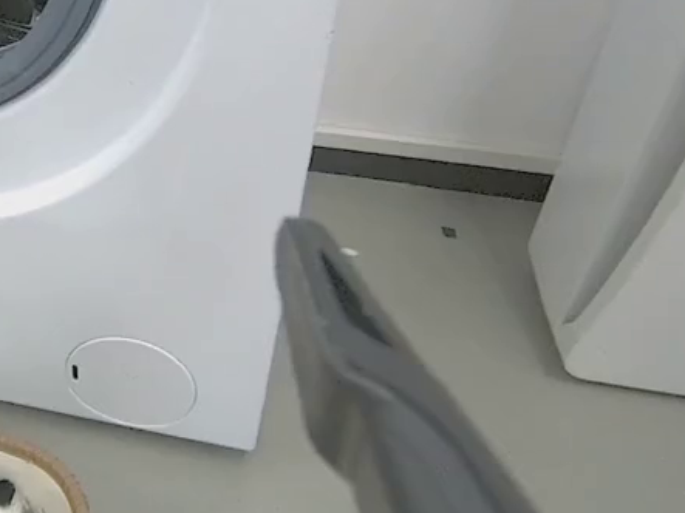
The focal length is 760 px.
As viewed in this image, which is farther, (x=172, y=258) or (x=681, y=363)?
(x=681, y=363)

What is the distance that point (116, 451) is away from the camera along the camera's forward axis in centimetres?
68.2

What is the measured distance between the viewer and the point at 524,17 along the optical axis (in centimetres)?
96.1

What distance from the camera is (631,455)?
0.81 m

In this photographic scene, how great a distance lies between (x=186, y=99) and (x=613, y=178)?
0.46 meters

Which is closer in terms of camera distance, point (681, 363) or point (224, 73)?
point (224, 73)

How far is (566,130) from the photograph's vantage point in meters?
1.06

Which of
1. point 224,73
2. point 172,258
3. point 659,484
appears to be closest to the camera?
point 224,73

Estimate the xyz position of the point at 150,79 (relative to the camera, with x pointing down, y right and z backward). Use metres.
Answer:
(-0.114, -0.119, -0.474)

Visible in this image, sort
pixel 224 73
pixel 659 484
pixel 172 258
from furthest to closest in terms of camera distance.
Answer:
pixel 659 484 → pixel 172 258 → pixel 224 73

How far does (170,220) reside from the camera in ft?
1.72

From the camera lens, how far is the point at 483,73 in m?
1.00

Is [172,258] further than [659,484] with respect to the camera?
No

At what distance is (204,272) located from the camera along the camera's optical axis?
553 mm

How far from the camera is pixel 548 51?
38.95 inches

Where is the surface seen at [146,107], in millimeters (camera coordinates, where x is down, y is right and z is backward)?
(-98, -125, -485)

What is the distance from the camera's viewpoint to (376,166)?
1.09 metres

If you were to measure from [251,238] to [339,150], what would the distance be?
0.56 m

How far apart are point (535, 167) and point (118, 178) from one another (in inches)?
27.83

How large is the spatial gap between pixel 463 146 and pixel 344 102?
164mm

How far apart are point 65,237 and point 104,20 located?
0.17 meters

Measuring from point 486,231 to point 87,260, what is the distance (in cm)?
62.7

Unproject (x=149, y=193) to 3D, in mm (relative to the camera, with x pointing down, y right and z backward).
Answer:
(-42, -129, -510)
